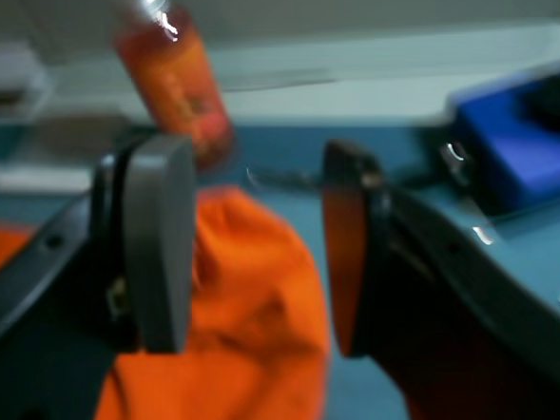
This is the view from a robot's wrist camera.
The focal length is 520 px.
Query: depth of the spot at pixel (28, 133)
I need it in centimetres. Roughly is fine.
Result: 49 centimetres
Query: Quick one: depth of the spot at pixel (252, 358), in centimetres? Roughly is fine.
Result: 33 centimetres
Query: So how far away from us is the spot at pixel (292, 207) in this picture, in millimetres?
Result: 394 millimetres
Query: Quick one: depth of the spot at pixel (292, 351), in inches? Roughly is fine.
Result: 13 inches
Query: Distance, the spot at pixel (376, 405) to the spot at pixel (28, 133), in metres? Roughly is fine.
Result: 0.39 metres
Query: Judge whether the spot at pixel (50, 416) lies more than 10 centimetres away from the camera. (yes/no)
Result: No
